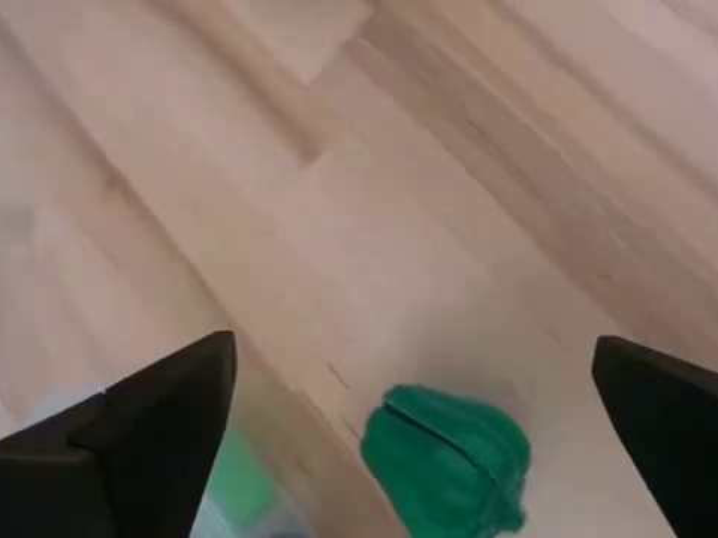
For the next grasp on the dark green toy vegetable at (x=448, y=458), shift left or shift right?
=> Right.
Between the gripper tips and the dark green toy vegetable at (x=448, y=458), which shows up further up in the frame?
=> The gripper tips.
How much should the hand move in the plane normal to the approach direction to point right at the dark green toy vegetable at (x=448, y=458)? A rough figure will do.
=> 1 cm to the right, 5 cm down.
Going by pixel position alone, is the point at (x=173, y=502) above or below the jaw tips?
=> Below.
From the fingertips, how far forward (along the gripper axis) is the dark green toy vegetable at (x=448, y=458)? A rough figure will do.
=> 2 cm.
